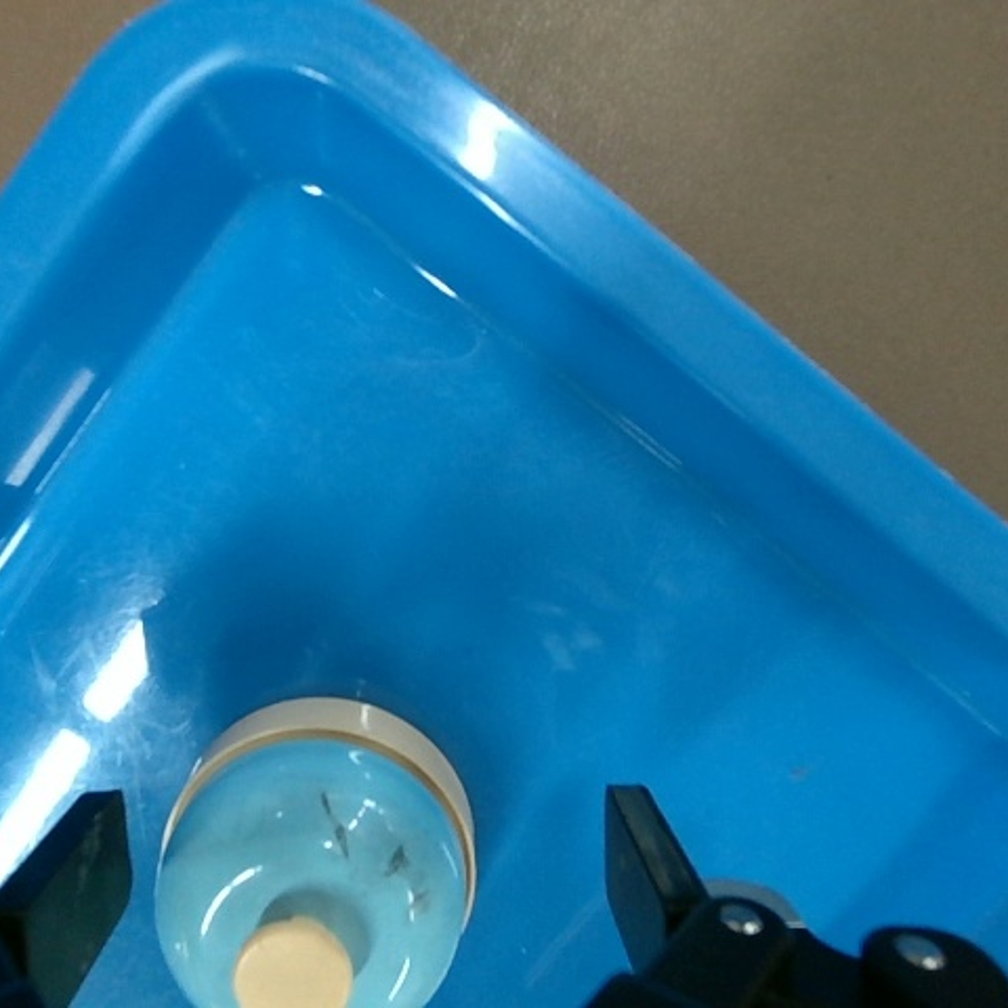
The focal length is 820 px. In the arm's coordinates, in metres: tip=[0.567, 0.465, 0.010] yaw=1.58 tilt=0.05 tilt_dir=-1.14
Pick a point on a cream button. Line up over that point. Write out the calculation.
Cream button: at (295, 964)
Going straight down, the gripper lands at: (364, 803)
Offset right in the picture ≈ -0.009 m
Offset up in the picture ≈ -0.012 m
Picture right, in the arm's axes = (cos(yaw), sin(yaw)) = (cos(1.58), sin(1.58)) = (-0.009, 1.000)
Picture up, in the arm's axes = (-sin(yaw), cos(yaw)) = (-1.000, -0.009)
Move = offset right * picture right + offset up * picture up = -0.009 * (-0.009, 1.000) + (-0.012) * (-1.000, -0.009) = (0.012, -0.009) m
Goal = tip + move = (0.567, 0.465) + (0.012, -0.009) = (0.579, 0.456) m
Distance to move = sqrt(0.012^2 + (-0.009)^2) = 0.015 m
Lined up before moving (within 0.02 m)? 0.015 < 0.02, so yes
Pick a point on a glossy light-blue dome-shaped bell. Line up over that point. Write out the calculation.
Glossy light-blue dome-shaped bell: at (318, 851)
Going straight down, the gripper lands at: (364, 803)
Offset right in the picture ≈ -0.006 m
Offset up in the picture ≈ 0.002 m
Picture right, in the arm's axes = (cos(yaw), sin(yaw)) = (cos(1.58), sin(1.58)) = (-0.009, 1.000)
Picture up, in the arm's axes = (-sin(yaw), cos(yaw)) = (-1.000, -0.009)
Move = offset right * picture right + offset up * picture up = -0.006 * (-0.009, 1.000) + 0.002 * (-1.000, -0.009) = (-0.002, -0.006) m
Goal = tip + move = (0.567, 0.465) + (-0.002, -0.006) = (0.565, 0.459) m
Distance to move = sqrt((-0.002)^2 + (-0.006)^2) = 0.006 m
Lined up before moving (within 0.02 m)? 0.006 < 0.02, so yes
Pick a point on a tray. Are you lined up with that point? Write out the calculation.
Tray: at (299, 389)
Going straight down, the gripper lands at: (364, 803)
Offset right in the picture ≈ -0.012 m
Offset up in the picture ≈ 0.083 m
Picture right, in the arm's axes = (cos(yaw), sin(yaw)) = (cos(1.58), sin(1.58)) = (-0.009, 1.000)
Picture up, in the arm's axes = (-sin(yaw), cos(yaw)) = (-1.000, -0.009)
Move = offset right * picture right + offset up * picture up = -0.012 * (-0.009, 1.000) + 0.083 * (-1.000, -0.009) = (-0.083, -0.013) m
Goal = tip + move = (0.567, 0.465) + (-0.083, -0.013) = (0.484, 0.452) m
Distance to move = sqrt((-0.083)^2 + (-0.013)^2) = 0.084 m
Lined up (within 0.02 m)? 0.084 >= 0.02, so no
